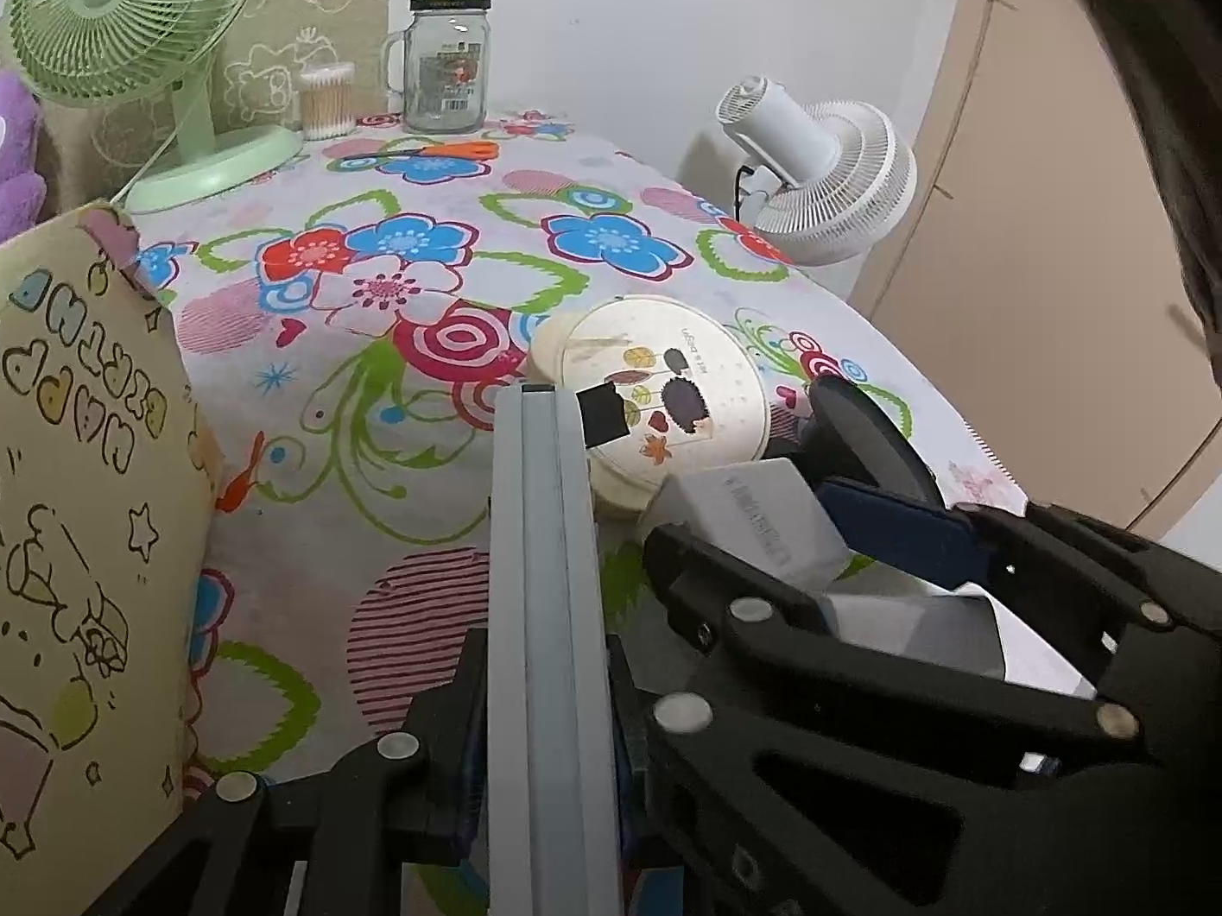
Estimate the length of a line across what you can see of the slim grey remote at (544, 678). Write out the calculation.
Real span ~ 2.0 cm
Opposite edges: (488, 680), (607, 677)
Span in pixels = sqrt((607 - 488)**2 + (680 - 677)**2) = 119 px
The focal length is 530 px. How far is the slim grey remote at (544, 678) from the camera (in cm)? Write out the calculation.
Distance = focal length * real span / span in pixels = 530 * 2.0 / 119 = 8.9 cm
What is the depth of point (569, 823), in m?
0.072
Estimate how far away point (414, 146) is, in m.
0.365
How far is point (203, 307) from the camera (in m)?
0.206
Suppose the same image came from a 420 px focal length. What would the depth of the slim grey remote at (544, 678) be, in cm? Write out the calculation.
Distance = focal length * real span / span in pixels = 420 * 2.0 / 119 = 7.1 cm
